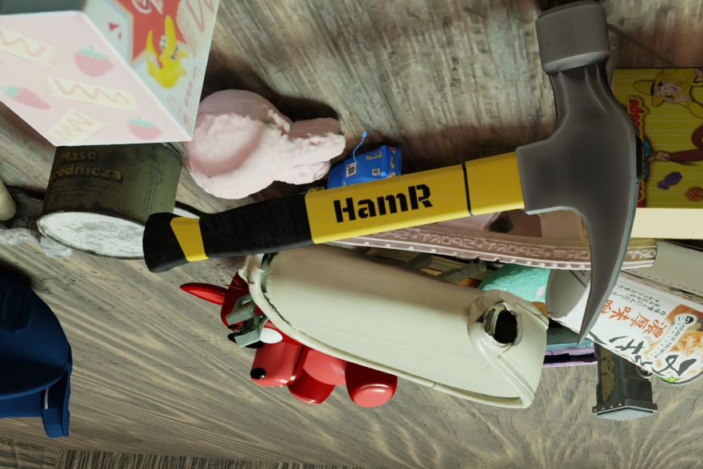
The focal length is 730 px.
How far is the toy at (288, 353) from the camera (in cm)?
73.6
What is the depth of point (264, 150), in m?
0.468
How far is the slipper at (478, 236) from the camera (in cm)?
53.3
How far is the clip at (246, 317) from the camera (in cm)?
58.5
